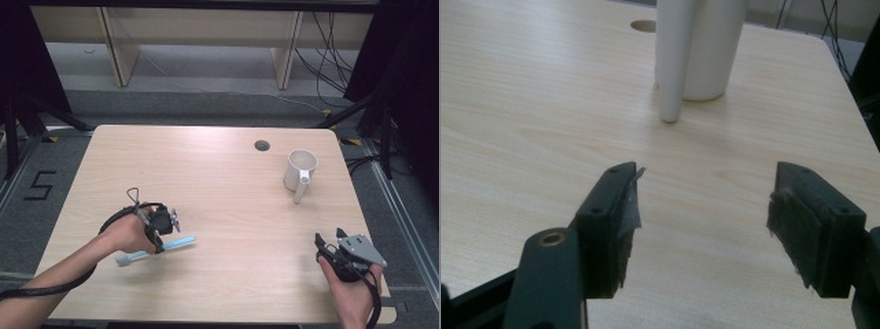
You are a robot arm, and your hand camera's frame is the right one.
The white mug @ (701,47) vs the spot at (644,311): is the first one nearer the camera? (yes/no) no
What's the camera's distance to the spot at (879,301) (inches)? 2.3 inches
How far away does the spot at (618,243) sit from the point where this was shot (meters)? 0.075 meters
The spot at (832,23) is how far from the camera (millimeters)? 1339 millimeters
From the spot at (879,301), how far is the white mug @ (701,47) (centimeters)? 21.1 centimeters
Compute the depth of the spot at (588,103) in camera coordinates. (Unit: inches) 10.1 inches
